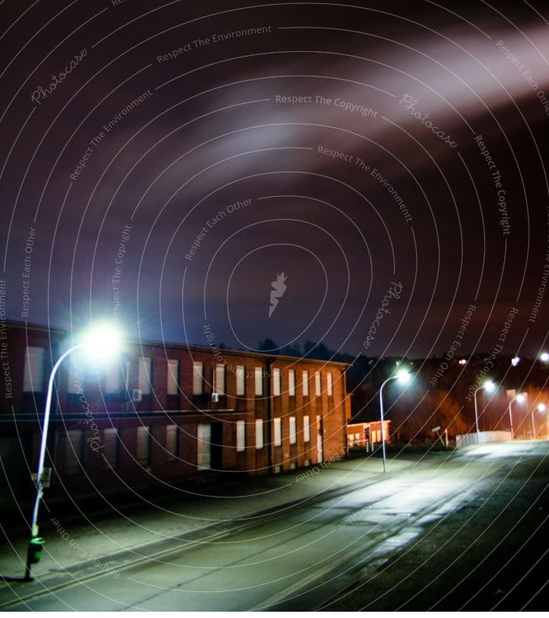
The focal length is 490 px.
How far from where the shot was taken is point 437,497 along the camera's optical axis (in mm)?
23071

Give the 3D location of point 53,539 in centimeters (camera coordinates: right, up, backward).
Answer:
(-810, -849, -1799)

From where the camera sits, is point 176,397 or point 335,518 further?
point 176,397

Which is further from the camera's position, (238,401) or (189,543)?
(238,401)

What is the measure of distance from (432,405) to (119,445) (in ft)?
181

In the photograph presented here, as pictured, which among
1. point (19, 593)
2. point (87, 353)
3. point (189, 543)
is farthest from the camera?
point (87, 353)

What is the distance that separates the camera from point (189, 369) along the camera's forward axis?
30506mm

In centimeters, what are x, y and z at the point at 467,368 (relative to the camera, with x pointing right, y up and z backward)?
(3106, -958, -7888)

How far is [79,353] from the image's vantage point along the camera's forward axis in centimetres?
2479

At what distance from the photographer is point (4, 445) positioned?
22005 millimetres

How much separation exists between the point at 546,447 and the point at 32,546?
2208 inches

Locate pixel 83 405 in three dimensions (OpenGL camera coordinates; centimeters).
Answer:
(-954, -483, -2461)

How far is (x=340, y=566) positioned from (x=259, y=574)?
2.20m

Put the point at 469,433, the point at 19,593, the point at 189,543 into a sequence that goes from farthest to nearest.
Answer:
the point at 469,433
the point at 189,543
the point at 19,593

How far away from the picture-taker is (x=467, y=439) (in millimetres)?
61491

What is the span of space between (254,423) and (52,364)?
50.3 feet

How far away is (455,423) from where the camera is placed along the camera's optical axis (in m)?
70.3

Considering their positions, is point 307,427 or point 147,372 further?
point 307,427

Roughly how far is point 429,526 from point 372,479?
1317 centimetres

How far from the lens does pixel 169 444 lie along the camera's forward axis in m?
28.6

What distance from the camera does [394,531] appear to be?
16.8m

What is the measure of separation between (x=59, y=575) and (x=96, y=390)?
12262 mm

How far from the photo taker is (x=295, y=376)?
3813 cm
